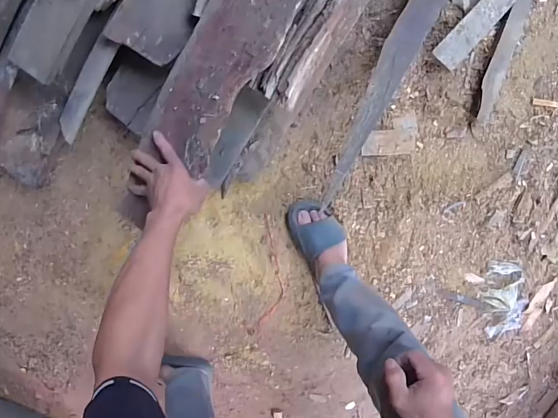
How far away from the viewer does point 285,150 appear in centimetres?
88.4

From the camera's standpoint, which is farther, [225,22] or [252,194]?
[252,194]

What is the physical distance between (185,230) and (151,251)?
445mm

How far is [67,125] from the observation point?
2.258ft

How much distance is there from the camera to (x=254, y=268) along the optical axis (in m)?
0.99

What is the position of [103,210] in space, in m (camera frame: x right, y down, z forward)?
(-0.417, 0.016, 0.895)

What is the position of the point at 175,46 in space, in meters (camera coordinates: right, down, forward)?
(-0.187, -0.275, 0.646)

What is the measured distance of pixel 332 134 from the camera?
89.6cm

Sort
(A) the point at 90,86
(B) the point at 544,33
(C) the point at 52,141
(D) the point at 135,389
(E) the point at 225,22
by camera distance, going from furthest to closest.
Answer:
(B) the point at 544,33
(C) the point at 52,141
(A) the point at 90,86
(E) the point at 225,22
(D) the point at 135,389

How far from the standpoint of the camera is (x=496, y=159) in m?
0.93

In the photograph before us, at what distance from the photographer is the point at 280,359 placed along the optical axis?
42.95 inches

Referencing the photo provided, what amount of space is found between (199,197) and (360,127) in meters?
0.36

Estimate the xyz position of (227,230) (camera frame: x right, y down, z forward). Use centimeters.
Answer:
(-12.1, 5.2, 94.5)

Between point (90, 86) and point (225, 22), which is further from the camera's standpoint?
point (90, 86)

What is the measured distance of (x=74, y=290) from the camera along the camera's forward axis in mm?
959

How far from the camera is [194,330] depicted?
3.414ft

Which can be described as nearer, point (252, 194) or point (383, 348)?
point (383, 348)

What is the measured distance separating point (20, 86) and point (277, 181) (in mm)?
602

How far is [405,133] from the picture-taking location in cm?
88.3

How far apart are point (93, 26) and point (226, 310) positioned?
2.376ft

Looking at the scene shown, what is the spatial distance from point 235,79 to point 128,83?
11.29 inches

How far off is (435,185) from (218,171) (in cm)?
51.8

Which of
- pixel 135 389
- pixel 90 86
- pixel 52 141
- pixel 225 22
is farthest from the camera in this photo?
pixel 52 141
